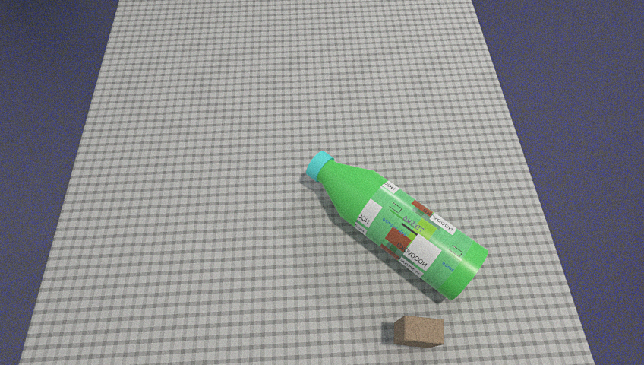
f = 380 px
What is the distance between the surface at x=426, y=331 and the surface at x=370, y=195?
4.8 inches.
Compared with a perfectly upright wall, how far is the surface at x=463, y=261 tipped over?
81 deg.
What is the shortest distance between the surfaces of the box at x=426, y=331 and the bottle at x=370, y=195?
1.0 inches.
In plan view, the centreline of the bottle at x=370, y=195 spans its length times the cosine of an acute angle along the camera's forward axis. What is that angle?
50 deg.
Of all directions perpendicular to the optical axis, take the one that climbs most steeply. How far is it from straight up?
63 deg.
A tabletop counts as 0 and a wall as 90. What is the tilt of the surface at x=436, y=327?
0 deg.
